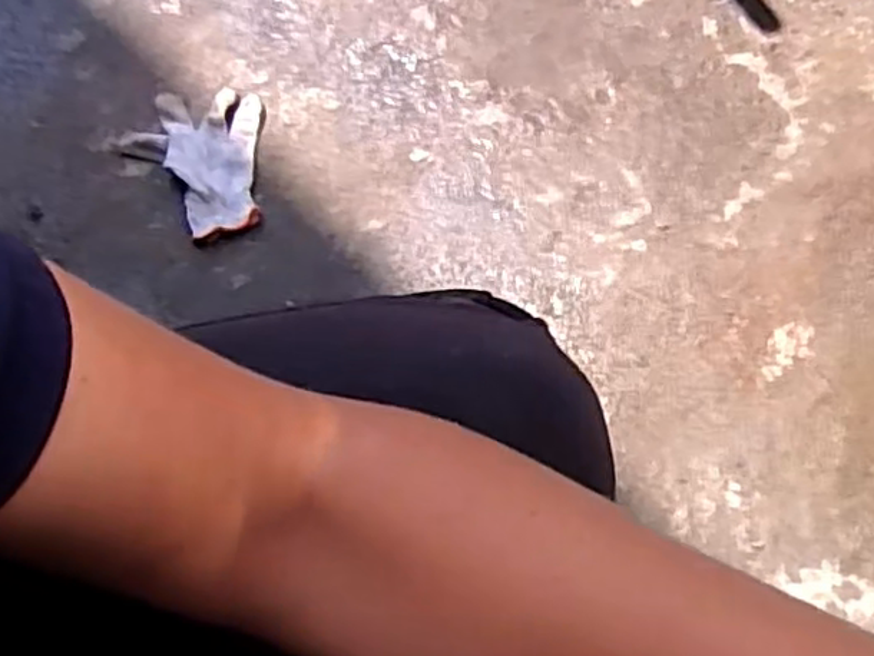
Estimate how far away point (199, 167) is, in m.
0.85
